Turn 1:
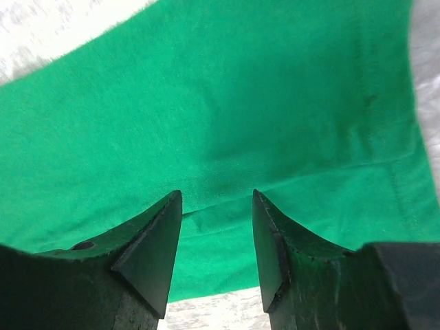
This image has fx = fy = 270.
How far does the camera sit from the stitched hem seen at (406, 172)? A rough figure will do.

Approx. 16 cm

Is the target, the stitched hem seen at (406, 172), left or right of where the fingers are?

Right

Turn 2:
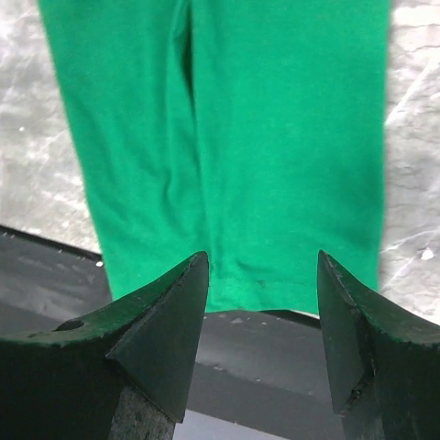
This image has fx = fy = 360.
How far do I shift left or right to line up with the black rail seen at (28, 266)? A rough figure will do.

19 cm left

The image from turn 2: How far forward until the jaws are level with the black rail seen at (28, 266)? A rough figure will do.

Approx. 7 cm

